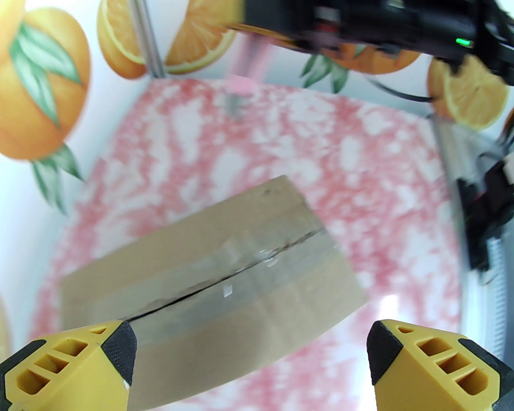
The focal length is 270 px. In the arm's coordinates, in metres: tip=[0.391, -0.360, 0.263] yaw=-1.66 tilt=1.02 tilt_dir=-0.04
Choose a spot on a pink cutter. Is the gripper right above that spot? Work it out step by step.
Pink cutter: at (245, 68)
Where the gripper would land: (253, 348)
Offset right in the picture ≈ 0.006 m (measured parallel to the ground, though from here the point appears left of the landing spot)
Offset up in the picture ≈ 0.183 m
Picture right, in the arm's axes = (cos(yaw), sin(yaw)) = (cos(-1.66), sin(-1.66)) = (-0.089, -0.996)
Picture up, in the arm's axes = (-sin(yaw), cos(yaw)) = (0.996, -0.089)
Move = offset right × picture right + offset up × picture up = 0.006 × (-0.089, -0.996) + 0.183 × (0.996, -0.089) = (0.182, -0.022) m
Goal = tip + move = (0.391, -0.360) + (0.182, -0.022) = (0.573, -0.382) m
Length of the move = √(0.182² + (-0.022)²) = 0.183 m
Lined up (within 0.02 m)? 0.183 ≥ 0.02, so no
